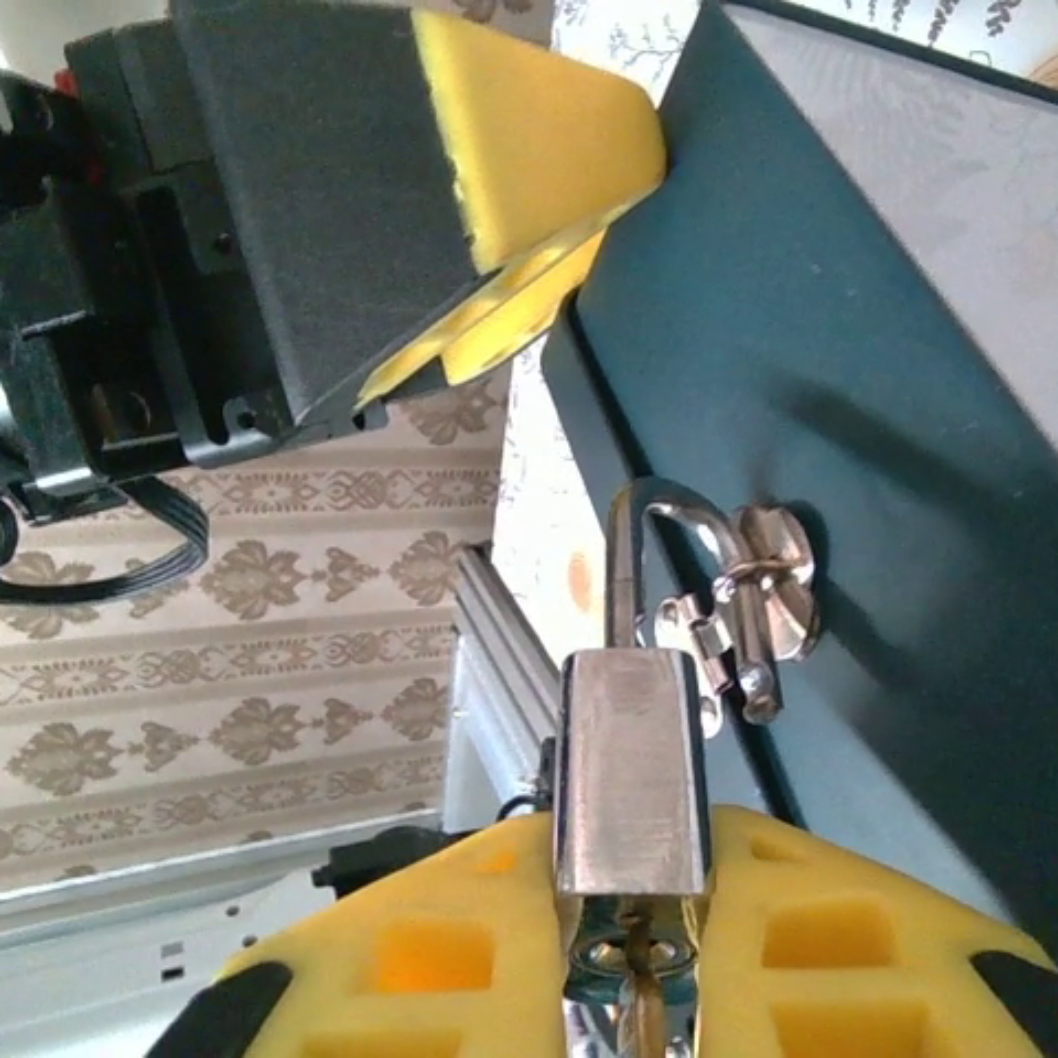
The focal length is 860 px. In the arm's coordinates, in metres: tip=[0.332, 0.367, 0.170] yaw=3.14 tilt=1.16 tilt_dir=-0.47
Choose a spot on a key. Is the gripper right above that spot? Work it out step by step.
Key: at (640, 1019)
Where the gripper would land: (837, 812)
Error right in the image ≈ 0.017 m (measured parallel to the ground, though from here the point appears left of the landing spot)
Error up in the image ≈ -0.008 m
Image right, in the arm's axes = (cos(yaw), sin(yaw)) = (cos(3.14), sin(3.14)) = (-1.000, 0.002)
Image up, in the arm's axes = (-sin(yaw), cos(yaw)) = (-0.002, -1.000)
Move = error right * image right + error up * image up = 0.017 * (-1.000, 0.002) + (-0.008) * (-0.002, -1.000) = (-0.017, 0.008) m
Target = tip + move = (0.332, 0.367) + (-0.017, 0.008) = (0.315, 0.375) m
Length of the move = sqrt((-0.017)^2 + 0.008^2) = 0.019 m
Lined up (within 0.02 m)? 0.019 < 0.02, so yes
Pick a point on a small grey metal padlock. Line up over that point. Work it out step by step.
Small grey metal padlock: at (629, 761)
Where the gripper would land: (837, 812)
Error right in the image ≈ 0.012 m (measured parallel to the ground, though from here the point appears left of the landing spot)
Error up in the image ≈ 0.014 m
Image right, in the arm's axes = (cos(yaw), sin(yaw)) = (cos(3.14), sin(3.14)) = (-1.000, 0.002)
Image up, in the arm's axes = (-sin(yaw), cos(yaw)) = (-0.002, -1.000)
Move = error right * image right + error up * image up = 0.012 * (-1.000, 0.002) + 0.014 * (-0.002, -1.000) = (-0.012, -0.014) m
Target = tip + move = (0.332, 0.367) + (-0.012, -0.014) = (0.320, 0.353) m
Length of the move = sqrt((-0.012)^2 + (-0.014)^2) = 0.018 m
Already lined up (within 0.02 m)? 0.018 < 0.02, so yes
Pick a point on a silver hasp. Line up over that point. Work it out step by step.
Silver hasp: at (790, 618)
Where the gripper would land: (837, 812)
Error right in the image ≈ -0.003 m
Error up in the image ≈ 0.024 m
Image right, in the arm's axes = (cos(yaw), sin(yaw)) = (cos(3.14), sin(3.14)) = (-1.000, 0.002)
Image up, in the arm's axes = (-sin(yaw), cos(yaw)) = (-0.002, -1.000)
Move = error right * image right + error up * image up = -0.003 * (-1.000, 0.002) + 0.024 * (-0.002, -1.000) = (0.003, -0.024) m
Target = tip + move = (0.332, 0.367) + (0.003, -0.024) = (0.335, 0.343) m
Length of the move = sqrt(0.003^2 + (-0.024)^2) = 0.024 m
Already lined up (within 0.02 m)? 0.024 >= 0.02, so no
